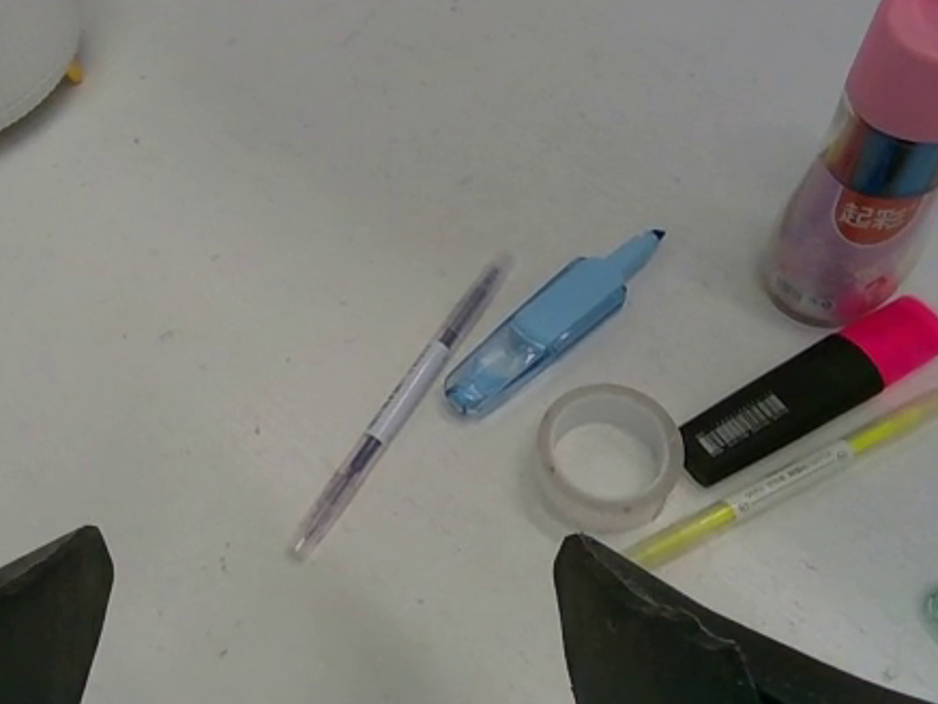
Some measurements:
**Question:** Please say whether the pink-capped cylinder lies to the right of the robot's hand.
(A) No
(B) Yes
**Answer:** B

**Question:** Do I correct left or right to get aligned with the blue pen?
(A) right
(B) left
**Answer:** A

**Question:** Please say if the black marker is on the left or right of the tool.
(A) left
(B) right
**Answer:** B

**Question:** How far away along the pointing direction is the blue pen from the gripper fingertips?
(A) 16.1 centimetres
(B) 9.8 centimetres
**Answer:** A

